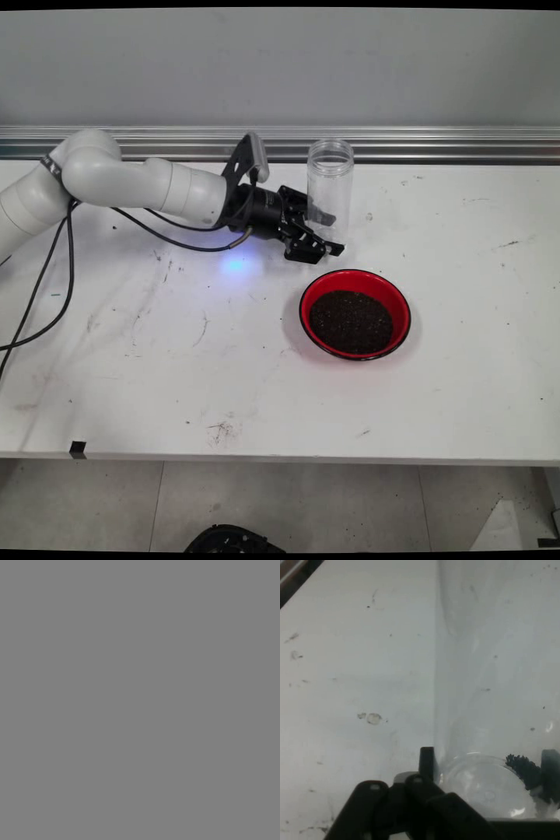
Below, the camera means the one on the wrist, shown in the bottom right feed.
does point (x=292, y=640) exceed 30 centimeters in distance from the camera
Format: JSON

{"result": true}

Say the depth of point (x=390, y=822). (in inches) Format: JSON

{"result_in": 5.0}

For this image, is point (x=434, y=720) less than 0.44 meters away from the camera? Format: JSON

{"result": true}

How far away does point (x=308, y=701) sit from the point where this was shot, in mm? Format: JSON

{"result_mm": 308}

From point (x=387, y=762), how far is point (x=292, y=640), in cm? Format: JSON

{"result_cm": 20.1}

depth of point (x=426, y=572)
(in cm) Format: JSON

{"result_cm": 51.0}

